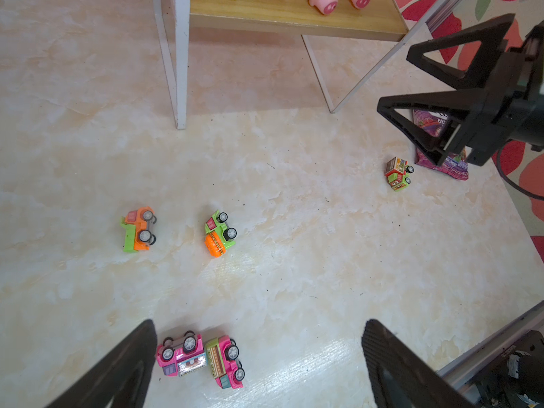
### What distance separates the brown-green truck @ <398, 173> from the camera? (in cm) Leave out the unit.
42.8

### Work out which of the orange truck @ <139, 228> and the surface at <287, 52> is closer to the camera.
orange truck @ <139, 228>

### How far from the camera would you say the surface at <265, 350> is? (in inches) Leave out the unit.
11.5

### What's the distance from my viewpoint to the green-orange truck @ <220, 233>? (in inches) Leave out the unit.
11.3

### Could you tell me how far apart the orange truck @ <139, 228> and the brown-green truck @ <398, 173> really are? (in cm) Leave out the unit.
42.6

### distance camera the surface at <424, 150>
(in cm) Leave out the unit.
22.8

